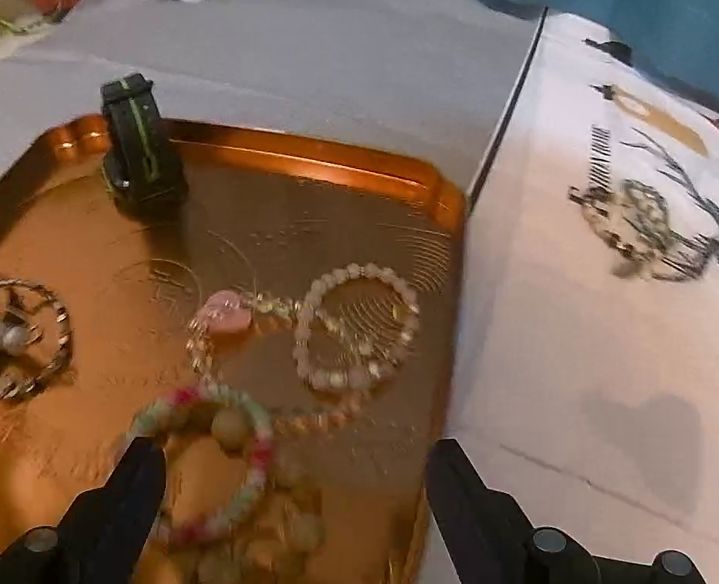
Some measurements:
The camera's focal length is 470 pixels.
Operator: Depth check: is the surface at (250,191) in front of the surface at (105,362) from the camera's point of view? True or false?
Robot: false
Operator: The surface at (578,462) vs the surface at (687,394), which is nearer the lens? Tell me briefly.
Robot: It's the surface at (578,462).
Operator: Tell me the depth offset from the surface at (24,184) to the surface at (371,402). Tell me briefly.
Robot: Looks like -5.6 centimeters.
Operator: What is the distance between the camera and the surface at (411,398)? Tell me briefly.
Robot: 16.8 centimeters or so.
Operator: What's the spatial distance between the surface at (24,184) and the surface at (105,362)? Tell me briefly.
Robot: Straight line: 14.4 centimeters.
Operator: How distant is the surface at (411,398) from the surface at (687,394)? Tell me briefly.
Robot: Around 14.0 centimeters, point to point.
